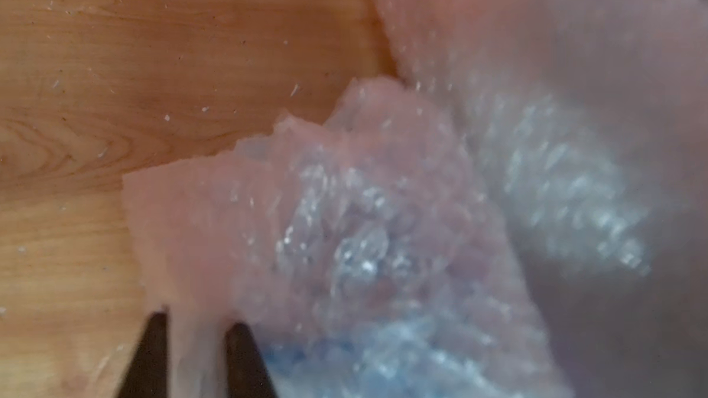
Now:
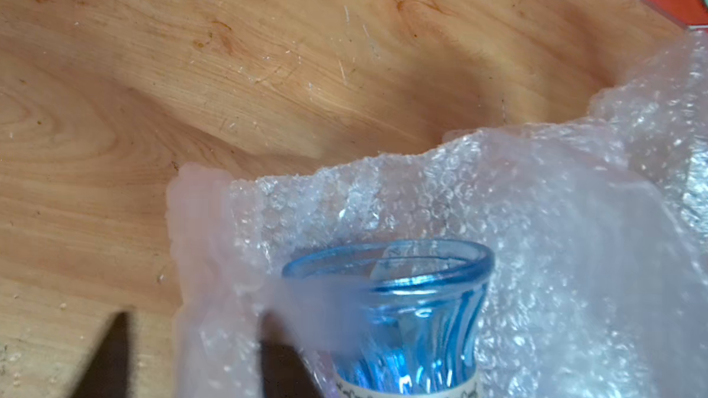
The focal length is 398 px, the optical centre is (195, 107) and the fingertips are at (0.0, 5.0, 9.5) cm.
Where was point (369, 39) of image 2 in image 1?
out of view
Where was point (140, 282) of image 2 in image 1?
out of view
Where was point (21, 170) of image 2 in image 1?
out of view
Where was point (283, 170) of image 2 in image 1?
[147, 120]
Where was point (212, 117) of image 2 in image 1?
[24, 83]
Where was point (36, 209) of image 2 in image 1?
out of view
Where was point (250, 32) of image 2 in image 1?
out of view
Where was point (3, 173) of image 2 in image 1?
out of view
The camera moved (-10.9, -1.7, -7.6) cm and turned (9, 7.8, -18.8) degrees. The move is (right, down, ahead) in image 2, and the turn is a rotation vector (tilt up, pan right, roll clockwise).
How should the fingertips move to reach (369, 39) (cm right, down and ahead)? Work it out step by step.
Same point in image 1: out of view, so can't triangulate
Depth by eye ≈ 29.9 cm
Right of the camera ≈ 13.0 cm
Down from the camera ≈ -4.8 cm
From the fingertips = (right, down, depth) - fingertips = (13.0, -4.8, 29.9) - (0.0, 5.0, 9.5) = (13.0, -9.8, 20.4) cm
If I closed now, would that point be between the fingertips? no
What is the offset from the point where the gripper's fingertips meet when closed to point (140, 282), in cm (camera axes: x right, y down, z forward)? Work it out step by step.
Same point in image 1: out of view, so can't triangulate
Depth by eye ≈ 21.3 cm
Right of the camera ≈ -2.9 cm
Down from the camera ≈ 8.8 cm
From the fingertips = (right, down, depth) - fingertips = (-2.9, 8.8, 21.3) - (0.0, 5.0, 9.5) = (-2.9, 3.8, 11.8) cm
If I closed now, would that point be between the fingertips? no
